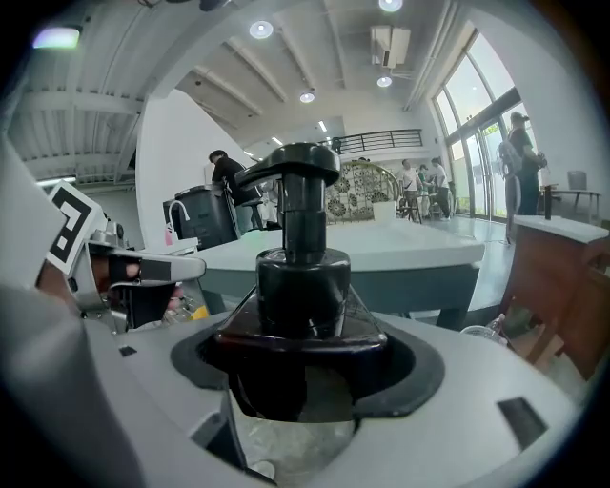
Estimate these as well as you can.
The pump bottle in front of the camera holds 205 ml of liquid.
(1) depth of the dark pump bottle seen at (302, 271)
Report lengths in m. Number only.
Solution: 0.07
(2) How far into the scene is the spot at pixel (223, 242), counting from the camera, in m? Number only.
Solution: 1.48
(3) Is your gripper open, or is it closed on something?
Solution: Closed on something
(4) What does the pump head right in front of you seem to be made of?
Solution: It seems to be made of glossy black plastic.
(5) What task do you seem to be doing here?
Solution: Handling a pump bottle
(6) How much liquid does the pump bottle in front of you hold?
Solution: 205 ml
